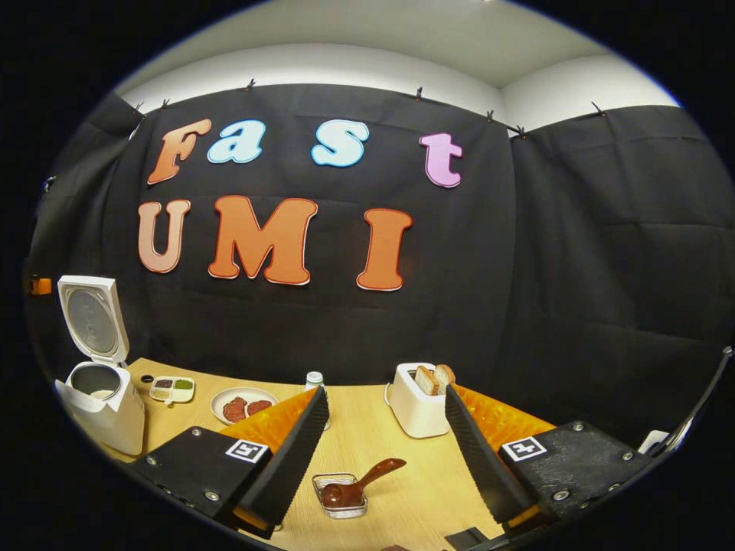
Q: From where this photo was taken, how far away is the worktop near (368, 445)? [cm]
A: ~44.5 centimeters.
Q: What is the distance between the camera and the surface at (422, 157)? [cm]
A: ~80.0 centimeters.
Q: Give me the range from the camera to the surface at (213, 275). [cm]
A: ~69.9 centimeters.
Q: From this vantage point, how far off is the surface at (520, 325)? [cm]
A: ~79.2 centimeters.
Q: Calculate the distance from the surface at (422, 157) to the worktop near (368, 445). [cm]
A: ~103.5 centimeters.
